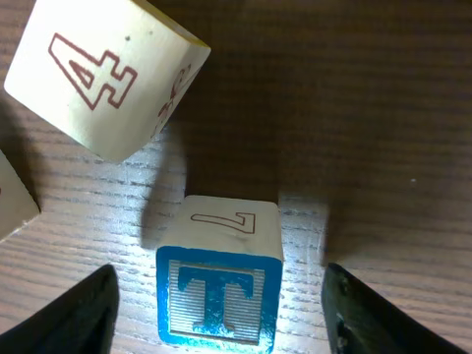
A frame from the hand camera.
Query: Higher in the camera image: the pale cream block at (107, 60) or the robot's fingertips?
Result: In the camera image, the pale cream block at (107, 60) appears higher than the robot's fingertips.
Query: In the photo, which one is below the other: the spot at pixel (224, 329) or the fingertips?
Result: The spot at pixel (224, 329) appears below the fingertips in the photo.
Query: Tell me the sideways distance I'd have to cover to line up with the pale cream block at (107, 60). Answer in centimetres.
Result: I'd say 2.1 cm to the left.
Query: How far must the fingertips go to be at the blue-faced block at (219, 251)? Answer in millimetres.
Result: 24 mm.
